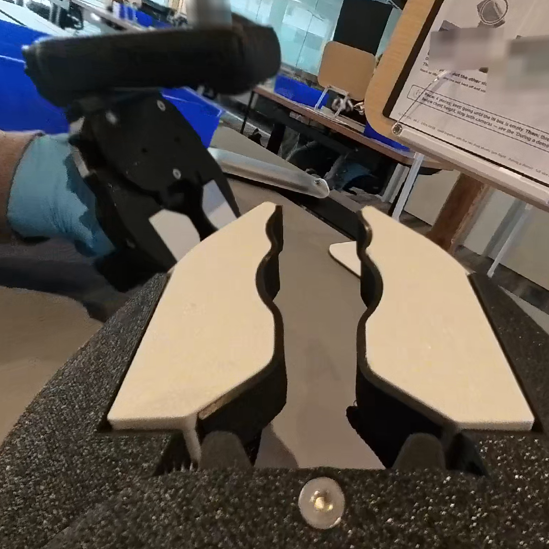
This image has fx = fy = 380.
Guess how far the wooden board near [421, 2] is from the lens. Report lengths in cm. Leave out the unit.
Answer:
41.5
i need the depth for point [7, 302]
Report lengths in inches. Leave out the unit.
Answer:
9.8
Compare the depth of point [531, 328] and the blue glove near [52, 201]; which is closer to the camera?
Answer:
point [531, 328]
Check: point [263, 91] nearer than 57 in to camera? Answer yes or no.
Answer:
No
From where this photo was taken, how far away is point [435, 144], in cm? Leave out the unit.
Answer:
40.4
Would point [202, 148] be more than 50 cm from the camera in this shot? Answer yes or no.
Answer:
No
